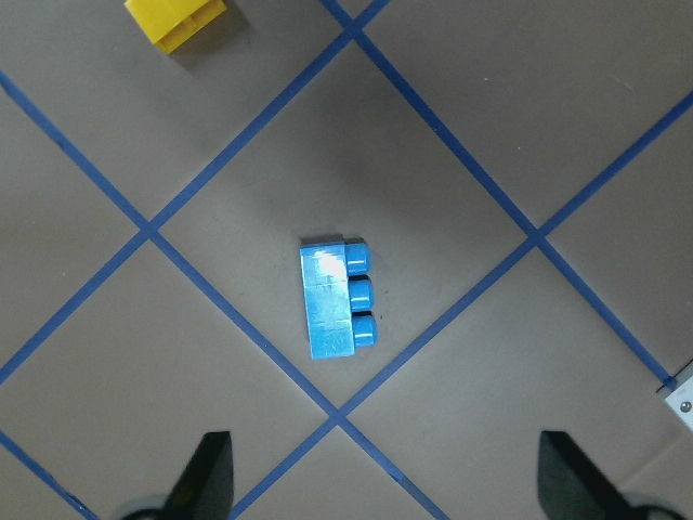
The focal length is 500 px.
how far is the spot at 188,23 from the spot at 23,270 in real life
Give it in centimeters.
25.6 cm.

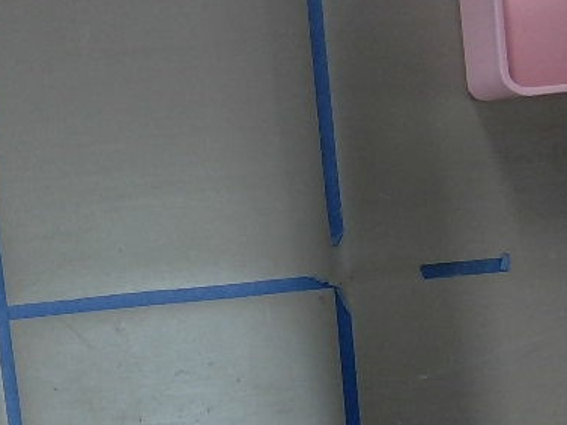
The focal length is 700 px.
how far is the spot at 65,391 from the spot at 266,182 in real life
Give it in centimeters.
20.6 cm.

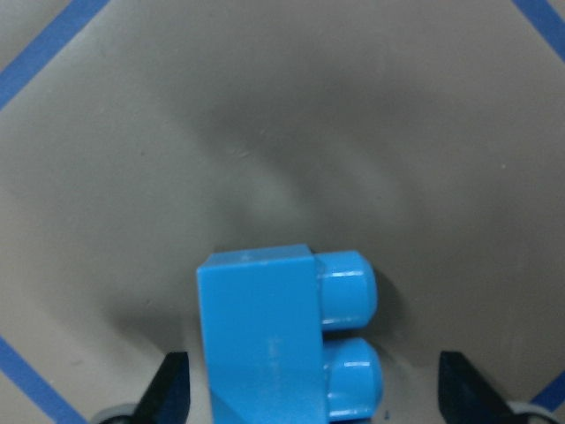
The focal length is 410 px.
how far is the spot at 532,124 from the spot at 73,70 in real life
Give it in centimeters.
17.6 cm.

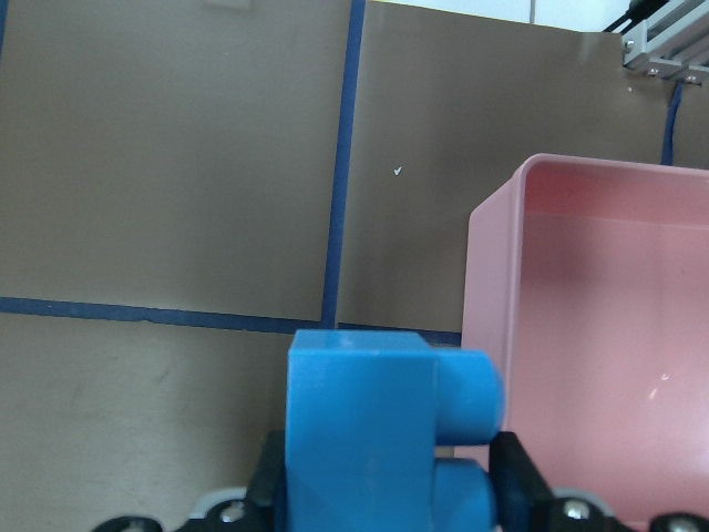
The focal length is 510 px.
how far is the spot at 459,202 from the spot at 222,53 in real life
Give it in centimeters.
19.8 cm.

